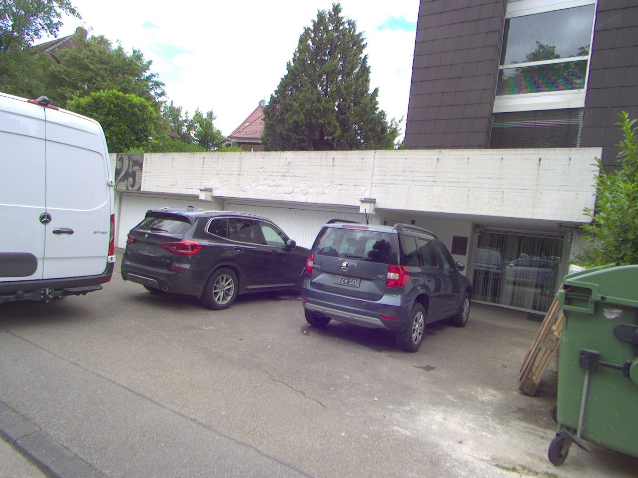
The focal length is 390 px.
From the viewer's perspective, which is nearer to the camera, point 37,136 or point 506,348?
point 37,136

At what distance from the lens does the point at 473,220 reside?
9.67 m

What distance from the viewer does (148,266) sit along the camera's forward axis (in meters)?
6.36

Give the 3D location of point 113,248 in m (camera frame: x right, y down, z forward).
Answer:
(-2.89, 0.13, 5.51)

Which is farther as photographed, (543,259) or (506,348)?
(543,259)

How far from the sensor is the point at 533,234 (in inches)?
399

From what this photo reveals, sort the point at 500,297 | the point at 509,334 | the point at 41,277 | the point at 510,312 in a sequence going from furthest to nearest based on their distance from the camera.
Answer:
the point at 500,297 → the point at 510,312 → the point at 509,334 → the point at 41,277

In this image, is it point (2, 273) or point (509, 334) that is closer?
point (2, 273)

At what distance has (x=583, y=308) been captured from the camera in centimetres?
275

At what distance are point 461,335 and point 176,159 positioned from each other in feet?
33.9

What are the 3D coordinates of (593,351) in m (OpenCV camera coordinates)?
(1.87, 0.74, 2.69)

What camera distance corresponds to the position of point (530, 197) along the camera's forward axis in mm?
7753

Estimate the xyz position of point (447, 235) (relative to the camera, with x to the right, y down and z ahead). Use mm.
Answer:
(3472, -100, 10691)

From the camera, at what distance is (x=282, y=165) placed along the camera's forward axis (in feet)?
35.4

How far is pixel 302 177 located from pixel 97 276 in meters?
6.10

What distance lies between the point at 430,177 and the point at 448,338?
369 cm

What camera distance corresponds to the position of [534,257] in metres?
10.2

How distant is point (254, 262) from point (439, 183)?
436 centimetres

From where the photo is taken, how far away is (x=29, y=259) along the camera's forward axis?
451 cm

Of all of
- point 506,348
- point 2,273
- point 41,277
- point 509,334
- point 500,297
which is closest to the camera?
point 2,273

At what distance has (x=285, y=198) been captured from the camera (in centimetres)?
1067

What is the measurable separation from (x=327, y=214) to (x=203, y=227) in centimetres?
476

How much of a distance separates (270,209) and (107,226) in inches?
257
